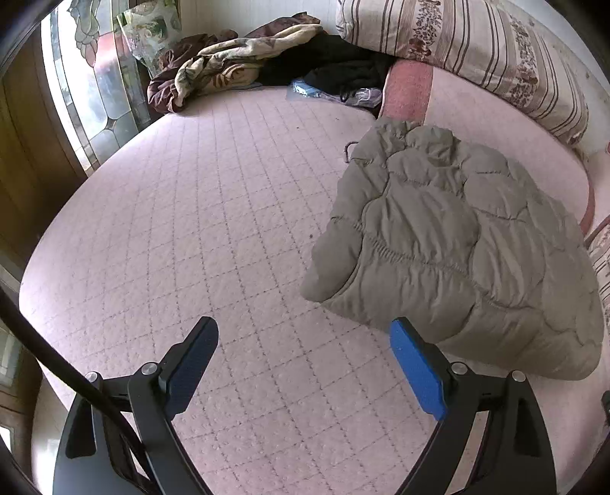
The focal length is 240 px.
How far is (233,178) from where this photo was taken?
12.42 inches

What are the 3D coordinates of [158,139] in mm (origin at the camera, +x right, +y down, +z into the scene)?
(-316, -250, 389)

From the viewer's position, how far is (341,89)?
479mm

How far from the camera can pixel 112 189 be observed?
0.301m

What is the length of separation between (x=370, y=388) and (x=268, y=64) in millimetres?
758

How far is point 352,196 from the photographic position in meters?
0.192

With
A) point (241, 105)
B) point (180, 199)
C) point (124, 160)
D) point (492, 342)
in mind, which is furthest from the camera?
point (241, 105)

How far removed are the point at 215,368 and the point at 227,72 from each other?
65.3 cm

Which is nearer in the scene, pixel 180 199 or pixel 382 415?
pixel 382 415

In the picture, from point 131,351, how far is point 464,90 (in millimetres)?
755

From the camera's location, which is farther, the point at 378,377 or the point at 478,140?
the point at 478,140

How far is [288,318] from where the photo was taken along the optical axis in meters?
0.209

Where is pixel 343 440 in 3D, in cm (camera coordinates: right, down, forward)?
(3.3, 15.4, 14.7)

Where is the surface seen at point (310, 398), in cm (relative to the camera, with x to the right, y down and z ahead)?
(0.5, 12.0, 16.8)

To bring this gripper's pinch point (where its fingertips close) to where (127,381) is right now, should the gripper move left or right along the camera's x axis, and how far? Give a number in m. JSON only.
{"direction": "left", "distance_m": 0.062}

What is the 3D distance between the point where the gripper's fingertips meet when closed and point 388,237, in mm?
82

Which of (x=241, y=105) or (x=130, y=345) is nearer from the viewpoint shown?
(x=130, y=345)

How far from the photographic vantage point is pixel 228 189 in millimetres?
302

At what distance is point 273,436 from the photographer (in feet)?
0.480

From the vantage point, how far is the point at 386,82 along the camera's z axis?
0.450 meters

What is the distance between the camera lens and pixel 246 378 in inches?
6.83

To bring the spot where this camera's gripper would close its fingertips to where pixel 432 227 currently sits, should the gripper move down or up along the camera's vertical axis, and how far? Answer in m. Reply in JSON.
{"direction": "up", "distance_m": 0.056}

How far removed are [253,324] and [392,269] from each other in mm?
128

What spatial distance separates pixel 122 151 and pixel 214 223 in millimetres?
384

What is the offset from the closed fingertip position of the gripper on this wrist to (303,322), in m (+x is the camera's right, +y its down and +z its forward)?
(0.000, 0.027, 0.077)

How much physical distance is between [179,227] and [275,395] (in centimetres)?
21.9

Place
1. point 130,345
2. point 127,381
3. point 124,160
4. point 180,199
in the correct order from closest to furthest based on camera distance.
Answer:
point 127,381 < point 130,345 < point 180,199 < point 124,160
